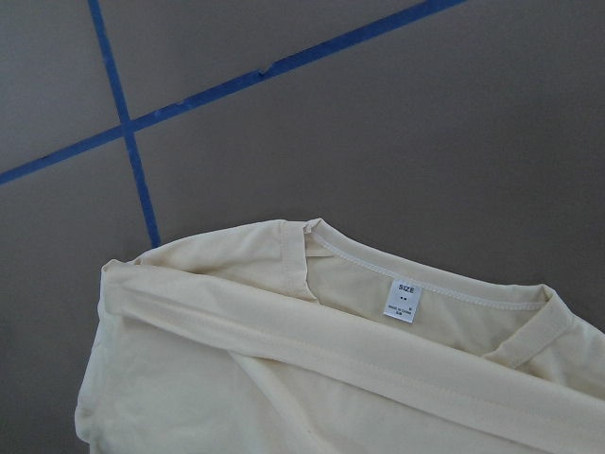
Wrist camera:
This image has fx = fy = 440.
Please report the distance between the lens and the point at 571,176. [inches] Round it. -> Roughly 11 inches from the viewpoint.
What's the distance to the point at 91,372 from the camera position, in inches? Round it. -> It's 15 inches away.
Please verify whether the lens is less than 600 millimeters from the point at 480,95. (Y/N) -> Y.
